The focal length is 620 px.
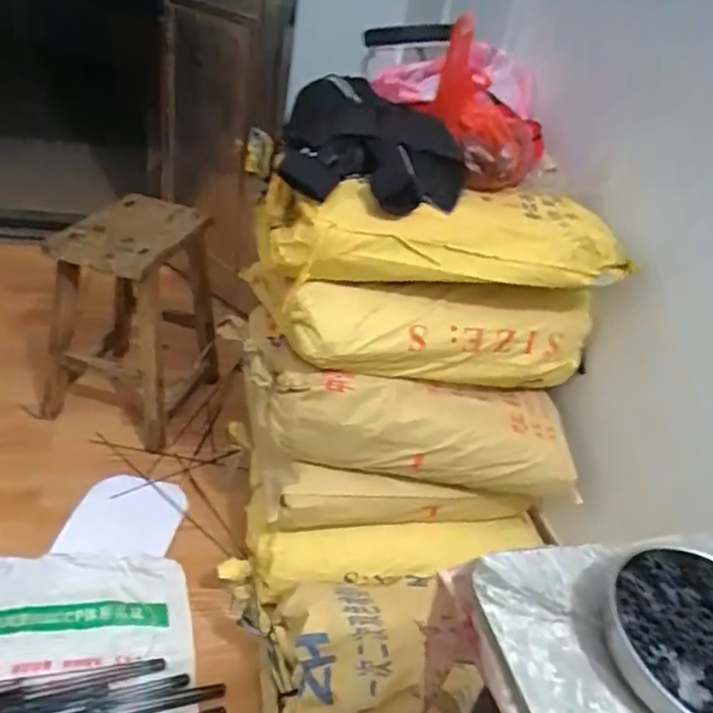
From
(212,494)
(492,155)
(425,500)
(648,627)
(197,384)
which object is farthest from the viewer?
(197,384)

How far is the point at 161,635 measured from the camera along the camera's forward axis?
1.17 m

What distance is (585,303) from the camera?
4.112 ft

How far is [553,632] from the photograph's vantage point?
15.91 inches

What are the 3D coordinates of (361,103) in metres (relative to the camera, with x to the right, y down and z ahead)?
(0.009, -0.461, 1.133)

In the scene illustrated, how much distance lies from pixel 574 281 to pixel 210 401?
1.13 meters

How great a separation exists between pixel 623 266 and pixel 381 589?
2.501ft

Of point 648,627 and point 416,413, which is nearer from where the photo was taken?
point 648,627

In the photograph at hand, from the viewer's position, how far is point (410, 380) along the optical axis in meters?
1.15

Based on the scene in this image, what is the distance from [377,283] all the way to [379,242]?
0.274 feet

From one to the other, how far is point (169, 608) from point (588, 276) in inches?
39.61

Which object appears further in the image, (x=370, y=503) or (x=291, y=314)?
(x=370, y=503)

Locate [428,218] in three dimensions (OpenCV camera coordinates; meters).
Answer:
(0.118, -0.227, 1.028)

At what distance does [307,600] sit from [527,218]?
762mm

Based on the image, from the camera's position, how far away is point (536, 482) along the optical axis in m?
1.25

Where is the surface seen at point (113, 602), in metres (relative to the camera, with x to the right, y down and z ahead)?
(-0.475, 0.481, 1.216)

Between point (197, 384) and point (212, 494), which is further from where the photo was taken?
point (197, 384)

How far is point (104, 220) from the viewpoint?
1516 millimetres

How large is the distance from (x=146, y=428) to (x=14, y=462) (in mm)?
320

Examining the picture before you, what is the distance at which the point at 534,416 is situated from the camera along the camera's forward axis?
124.2cm

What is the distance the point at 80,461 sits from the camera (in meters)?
1.58

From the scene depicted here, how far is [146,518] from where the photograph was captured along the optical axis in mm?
1416

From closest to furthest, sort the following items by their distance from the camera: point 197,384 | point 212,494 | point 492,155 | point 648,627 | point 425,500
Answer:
point 648,627 → point 492,155 → point 425,500 → point 212,494 → point 197,384
